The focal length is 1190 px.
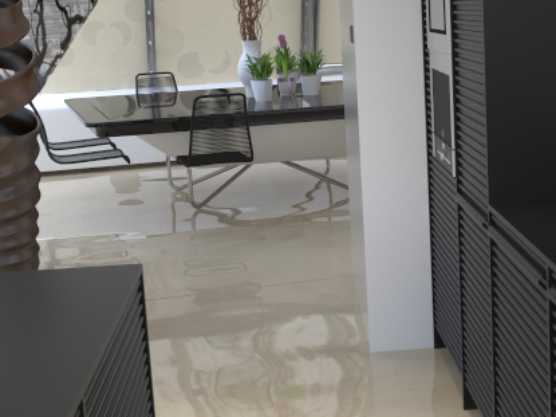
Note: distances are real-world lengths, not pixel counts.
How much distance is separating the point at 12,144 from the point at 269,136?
2.31 m

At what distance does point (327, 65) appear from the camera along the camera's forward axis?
12.0m

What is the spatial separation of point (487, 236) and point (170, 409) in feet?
4.93

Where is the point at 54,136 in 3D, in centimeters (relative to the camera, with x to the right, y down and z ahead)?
(-203, -66, 1108)

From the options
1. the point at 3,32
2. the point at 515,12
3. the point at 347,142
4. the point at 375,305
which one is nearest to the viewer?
the point at 515,12

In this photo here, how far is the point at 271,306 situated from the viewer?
588cm

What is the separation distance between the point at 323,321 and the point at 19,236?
2.15m

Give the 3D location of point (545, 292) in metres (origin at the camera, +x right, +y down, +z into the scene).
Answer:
(0.63, 0.20, 2.77)

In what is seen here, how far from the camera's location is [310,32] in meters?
11.7

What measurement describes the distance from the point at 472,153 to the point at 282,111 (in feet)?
14.5

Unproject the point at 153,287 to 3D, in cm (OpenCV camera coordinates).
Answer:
(-66, 43, 645)

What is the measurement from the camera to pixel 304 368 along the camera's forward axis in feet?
15.9

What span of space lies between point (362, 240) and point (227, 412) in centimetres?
109

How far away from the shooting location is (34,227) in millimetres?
6924

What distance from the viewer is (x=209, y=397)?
456 centimetres

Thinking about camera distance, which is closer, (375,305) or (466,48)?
(466,48)

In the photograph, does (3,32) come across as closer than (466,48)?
No

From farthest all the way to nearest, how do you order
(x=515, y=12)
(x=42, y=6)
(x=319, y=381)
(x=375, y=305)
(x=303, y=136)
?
(x=42, y=6) > (x=303, y=136) > (x=375, y=305) > (x=319, y=381) > (x=515, y=12)

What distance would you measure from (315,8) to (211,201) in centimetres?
327

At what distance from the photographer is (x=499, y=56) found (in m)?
3.39

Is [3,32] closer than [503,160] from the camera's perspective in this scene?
No

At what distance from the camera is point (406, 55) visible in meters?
4.79

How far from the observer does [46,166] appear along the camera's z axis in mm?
11114
